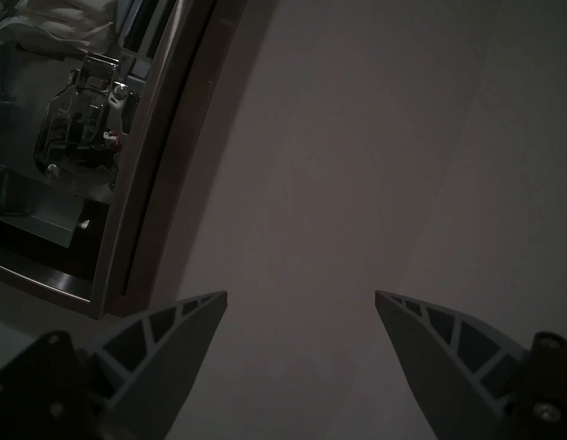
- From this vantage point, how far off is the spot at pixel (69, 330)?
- Measured from the camera, the spot at pixel (69, 330) is 289 mm away.
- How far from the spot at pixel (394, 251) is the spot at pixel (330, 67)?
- The direct distance between the spot at pixel (330, 67) and the spot at pixel (394, 251) works out to 199 mm.
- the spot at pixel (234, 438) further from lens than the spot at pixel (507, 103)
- Yes.
